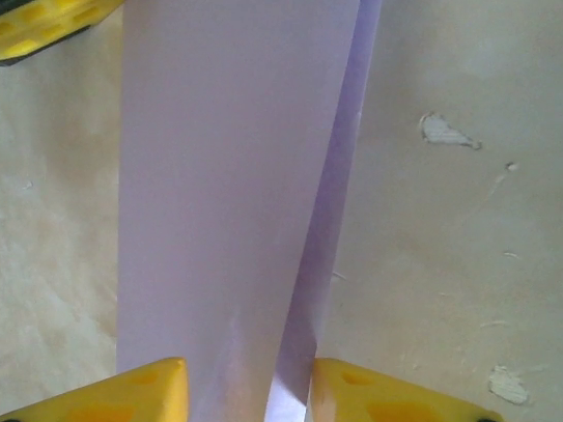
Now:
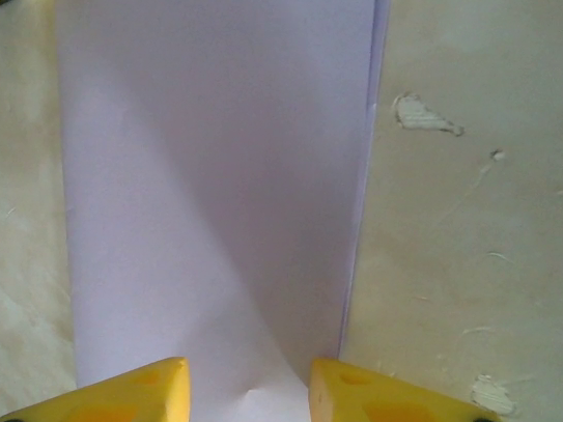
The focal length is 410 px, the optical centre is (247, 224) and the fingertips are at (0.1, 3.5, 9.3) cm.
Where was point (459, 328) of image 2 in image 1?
[477, 322]
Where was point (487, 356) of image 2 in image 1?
[503, 348]
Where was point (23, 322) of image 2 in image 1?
[67, 319]
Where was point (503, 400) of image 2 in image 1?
[517, 390]
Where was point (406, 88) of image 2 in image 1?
[432, 108]
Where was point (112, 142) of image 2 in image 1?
[163, 153]
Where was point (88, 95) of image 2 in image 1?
[144, 112]
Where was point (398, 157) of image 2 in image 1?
[423, 167]
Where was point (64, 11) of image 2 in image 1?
[129, 40]
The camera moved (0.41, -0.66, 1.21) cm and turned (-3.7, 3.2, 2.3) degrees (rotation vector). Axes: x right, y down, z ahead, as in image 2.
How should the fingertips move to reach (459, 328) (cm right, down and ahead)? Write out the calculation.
Same point in image 1: (477, 322)
Lens distortion: small
With the camera's turn undone = (477, 322) rotated by (3.7, -3.2, -2.3) degrees = (448, 284)
Shift in y = 284 - 328 = -44 px
Pixels from centre = 284 - 224 = 60 px
Depth = (focal length * move down - pixels from centre * move ahead) / shift = (410 * (-0.66) - 60 * 1.21) / (-44) = (-270.6 - 72.6) / (-44) = -343.2 / (-44) = 7.8 cm
Right of the camera = (x - centre x) * depth / focal length = (459 - 247) * 7.8 / 410 = 4.0 cm
Down from the camera = (y - centre y) * depth / focal length = (328 - 224) * 7.8 / 410 = 2.0 cm
Offset = (right, down, depth) - fingertips = (4.0, 2.0, 7.8) - (0.1, 3.5, 9.3) = (3.9, -1.5, -1.5) cm
Would closing now pinch that exact spot? no
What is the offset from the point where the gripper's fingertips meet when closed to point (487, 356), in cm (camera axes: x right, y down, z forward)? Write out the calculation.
Same point in image 1: (503, 348)
Lens distortion: small
With the camera's turn undone = (503, 348) rotated by (3.7, -3.2, -2.3) degrees = (472, 307)
Shift in y = 307 - 356 = -49 px
Pixels from centre = 307 - 224 = 83 px
Depth = (focal length * move down - pixels from centre * move ahead) / shift = (410 * (-0.66) - 83 * 1.21) / (-49) = (-270.6 - 100.43) / (-49) = -371.03 / (-49) = 7.6 cm
Right of the camera = (x - centre x) * depth / focal length = (487 - 247) * 7.6 / 410 = 4.4 cm
Down from the camera = (y - centre y) * depth / focal length = (356 - 224) * 7.6 / 410 = 2.4 cm
Offset = (right, down, depth) - fingertips = (4.4, 2.4, 7.6) - (0.1, 3.5, 9.3) = (4.3, -1.1, -1.7) cm
Would closing now pinch that exact spot? maybe
